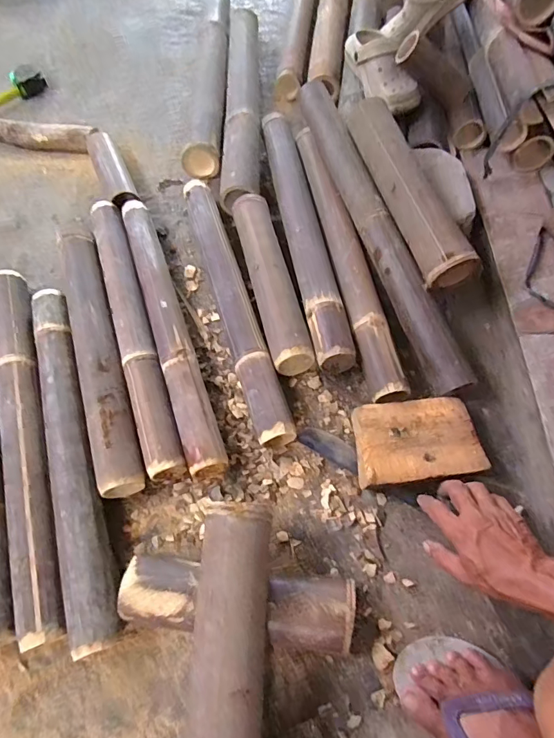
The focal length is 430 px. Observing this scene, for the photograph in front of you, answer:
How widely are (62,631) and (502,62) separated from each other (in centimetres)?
110.3

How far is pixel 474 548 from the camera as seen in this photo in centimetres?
46.4

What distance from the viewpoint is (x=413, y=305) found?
66.1 cm

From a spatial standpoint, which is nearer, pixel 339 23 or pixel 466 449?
pixel 466 449

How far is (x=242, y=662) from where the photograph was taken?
434 millimetres

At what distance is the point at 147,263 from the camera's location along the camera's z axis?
28.95 inches

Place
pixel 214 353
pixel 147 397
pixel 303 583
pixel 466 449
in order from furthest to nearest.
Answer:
1. pixel 214 353
2. pixel 147 397
3. pixel 466 449
4. pixel 303 583

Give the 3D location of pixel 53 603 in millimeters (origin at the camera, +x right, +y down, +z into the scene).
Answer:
(-270, 284, 517)

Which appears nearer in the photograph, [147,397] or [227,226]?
[147,397]

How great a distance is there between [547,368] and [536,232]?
256mm

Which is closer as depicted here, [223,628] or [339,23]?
[223,628]

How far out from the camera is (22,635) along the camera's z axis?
0.505m

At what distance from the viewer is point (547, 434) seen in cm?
58.7

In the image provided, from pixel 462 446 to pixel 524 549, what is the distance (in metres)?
0.154

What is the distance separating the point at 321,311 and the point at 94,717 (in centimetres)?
60.2

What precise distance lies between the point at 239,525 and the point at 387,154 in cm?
62.3

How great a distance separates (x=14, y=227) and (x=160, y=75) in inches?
21.44

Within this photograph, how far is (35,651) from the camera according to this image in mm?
534

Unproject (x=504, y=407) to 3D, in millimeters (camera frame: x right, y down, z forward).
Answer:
(346, 59, 647)

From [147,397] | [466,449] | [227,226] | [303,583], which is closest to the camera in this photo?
[303,583]

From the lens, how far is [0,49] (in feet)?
3.680

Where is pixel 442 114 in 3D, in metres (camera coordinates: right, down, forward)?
(0.325, -0.498, 0.835)

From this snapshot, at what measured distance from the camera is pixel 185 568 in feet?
1.723
